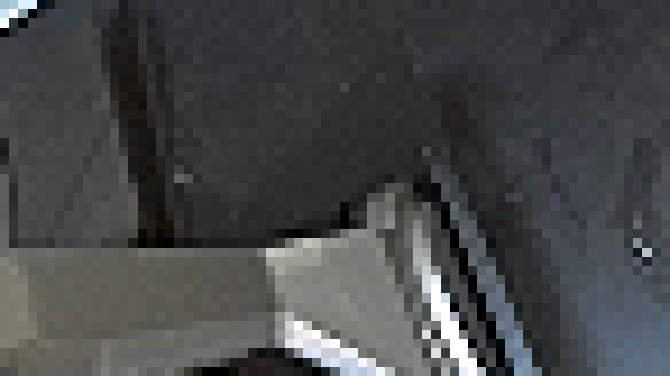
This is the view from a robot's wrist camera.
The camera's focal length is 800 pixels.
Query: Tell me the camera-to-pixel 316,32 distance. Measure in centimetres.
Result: 50.9
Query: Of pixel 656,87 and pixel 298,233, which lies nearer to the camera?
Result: pixel 656,87
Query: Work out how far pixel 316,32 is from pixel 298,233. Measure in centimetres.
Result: 13.1
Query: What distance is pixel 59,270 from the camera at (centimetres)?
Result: 17.5
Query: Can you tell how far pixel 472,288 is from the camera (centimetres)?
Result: 36.2
